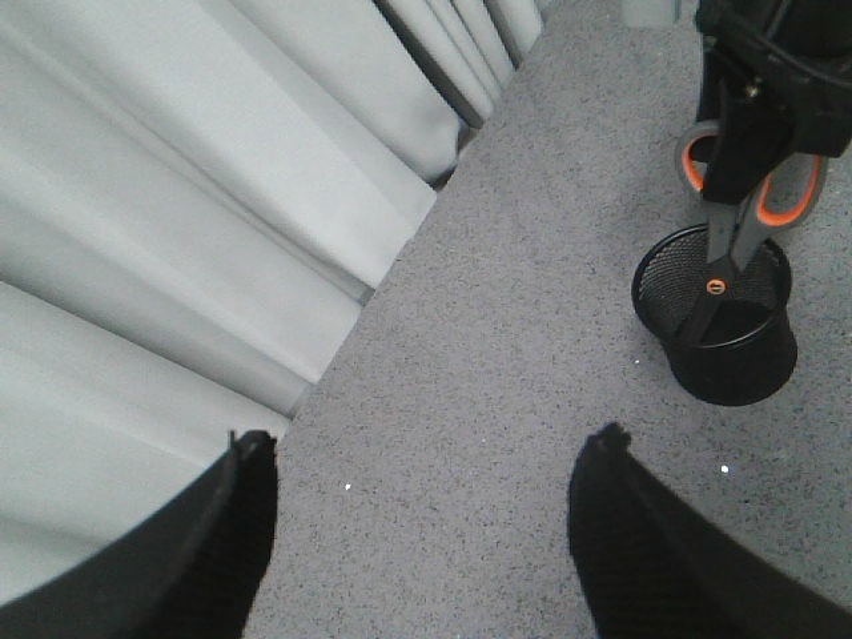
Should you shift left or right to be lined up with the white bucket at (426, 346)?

White bucket not found

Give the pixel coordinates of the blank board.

No blank board in view

